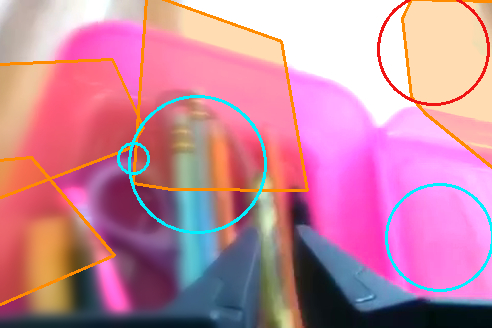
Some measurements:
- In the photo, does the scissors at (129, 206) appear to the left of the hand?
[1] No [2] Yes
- [2] Yes
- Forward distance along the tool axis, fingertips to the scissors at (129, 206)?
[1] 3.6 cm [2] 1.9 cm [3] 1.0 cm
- [1] 3.6 cm
